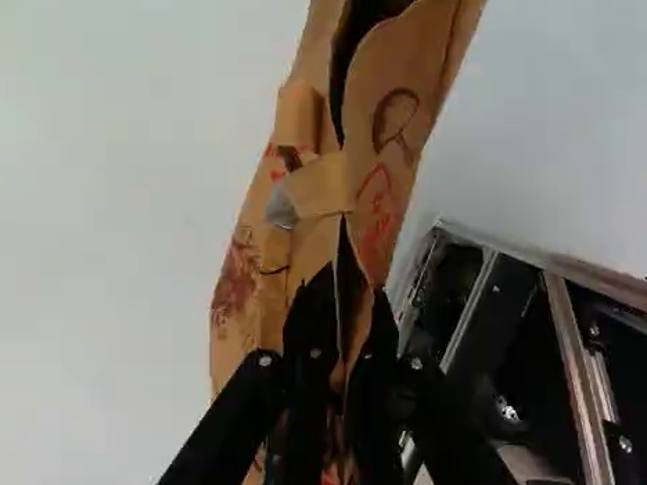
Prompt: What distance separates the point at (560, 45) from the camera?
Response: 617mm

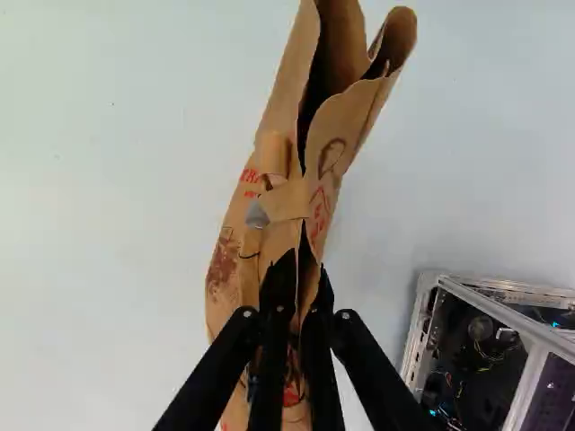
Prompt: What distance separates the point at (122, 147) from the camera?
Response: 535mm

